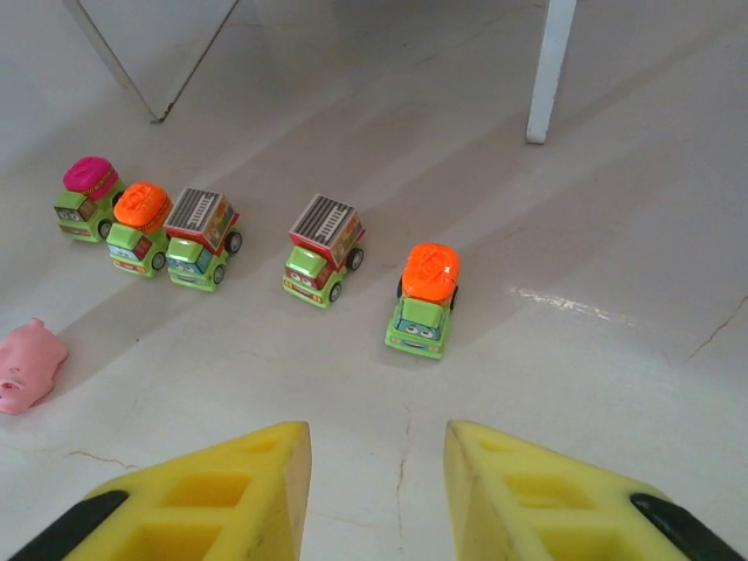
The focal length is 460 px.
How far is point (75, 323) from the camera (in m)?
0.28
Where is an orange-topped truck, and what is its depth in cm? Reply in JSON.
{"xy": [418, 326], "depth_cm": 21.3}
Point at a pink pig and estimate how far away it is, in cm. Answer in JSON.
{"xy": [32, 355], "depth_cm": 24.1}
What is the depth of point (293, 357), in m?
0.24
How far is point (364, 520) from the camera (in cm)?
20.1
